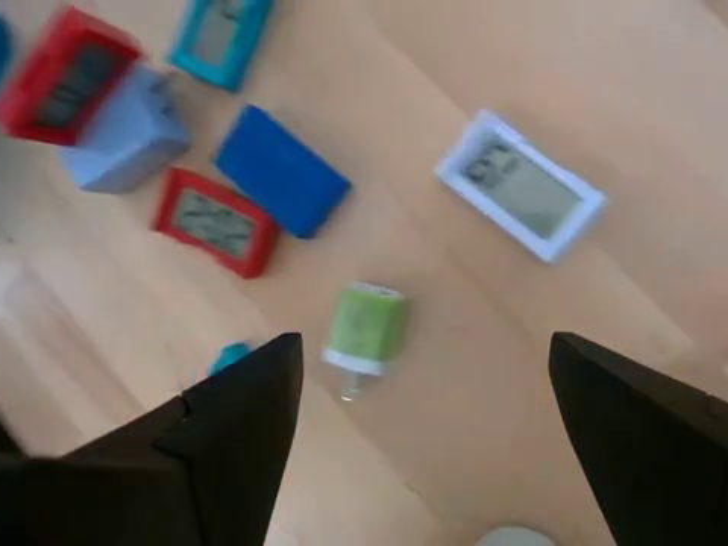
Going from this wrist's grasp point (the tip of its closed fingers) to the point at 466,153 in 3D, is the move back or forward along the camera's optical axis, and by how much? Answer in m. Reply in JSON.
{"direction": "forward", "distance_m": 0.101}

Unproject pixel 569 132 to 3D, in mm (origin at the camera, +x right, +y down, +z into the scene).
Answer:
(89, -61, 208)

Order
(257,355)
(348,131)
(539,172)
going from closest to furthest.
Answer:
(257,355) → (539,172) → (348,131)

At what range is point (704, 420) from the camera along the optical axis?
64 mm

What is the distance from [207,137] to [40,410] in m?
0.203

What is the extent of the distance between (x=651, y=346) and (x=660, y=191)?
0.214ft

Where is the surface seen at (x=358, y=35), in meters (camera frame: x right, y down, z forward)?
(-0.002, -0.113, 0.234)

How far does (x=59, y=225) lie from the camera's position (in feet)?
0.978

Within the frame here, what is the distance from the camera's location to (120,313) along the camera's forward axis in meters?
0.289

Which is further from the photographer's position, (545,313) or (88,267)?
(88,267)

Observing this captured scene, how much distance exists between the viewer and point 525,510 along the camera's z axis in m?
0.224

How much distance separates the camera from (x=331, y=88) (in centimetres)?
24.0

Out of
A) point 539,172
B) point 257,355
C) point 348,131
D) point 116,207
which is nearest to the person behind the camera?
point 257,355

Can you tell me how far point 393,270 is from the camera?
23.6 centimetres

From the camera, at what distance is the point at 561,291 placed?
0.699 feet

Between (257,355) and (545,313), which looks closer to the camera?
(257,355)

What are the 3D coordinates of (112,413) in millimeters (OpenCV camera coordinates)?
(-147, 82, 296)

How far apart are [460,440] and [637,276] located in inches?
4.28

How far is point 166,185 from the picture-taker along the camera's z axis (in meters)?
0.255

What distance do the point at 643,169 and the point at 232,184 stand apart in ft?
0.639

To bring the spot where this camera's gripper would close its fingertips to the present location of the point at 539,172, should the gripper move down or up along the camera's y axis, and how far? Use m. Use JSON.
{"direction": "up", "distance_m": 0.060}

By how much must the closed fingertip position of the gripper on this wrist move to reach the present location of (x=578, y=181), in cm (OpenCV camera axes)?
(7.2, -5.5, 8.8)

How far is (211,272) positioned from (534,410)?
17.7 centimetres

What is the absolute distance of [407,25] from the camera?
226mm

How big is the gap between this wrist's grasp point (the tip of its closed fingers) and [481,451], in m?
0.143

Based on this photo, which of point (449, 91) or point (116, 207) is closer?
point (449, 91)

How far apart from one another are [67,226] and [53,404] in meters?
0.110
